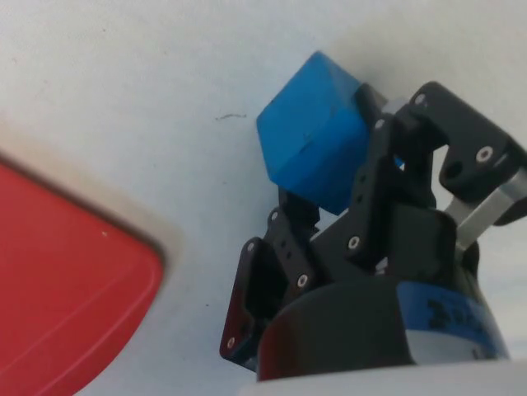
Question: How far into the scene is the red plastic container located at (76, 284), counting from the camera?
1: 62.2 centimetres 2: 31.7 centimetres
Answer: 2: 31.7 centimetres

